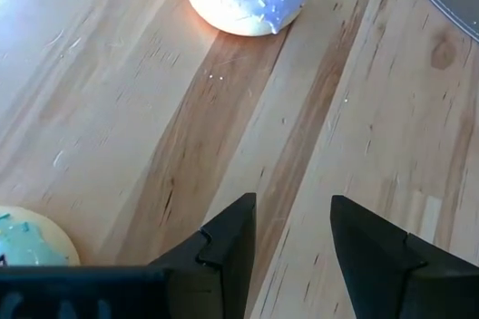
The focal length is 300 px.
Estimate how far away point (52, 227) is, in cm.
14.6
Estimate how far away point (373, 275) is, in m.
0.074
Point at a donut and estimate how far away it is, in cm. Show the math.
Location: (244, 14)
Opposite edges: (200, 14), (297, 14)
Apparent size = 297 - 200 = 97 px
True size ~ 6.5 cm
Distance from the camera = focal length * true size / apparent size = 300 * 6.5 / 97 = 20.1 cm
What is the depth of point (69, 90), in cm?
18.2
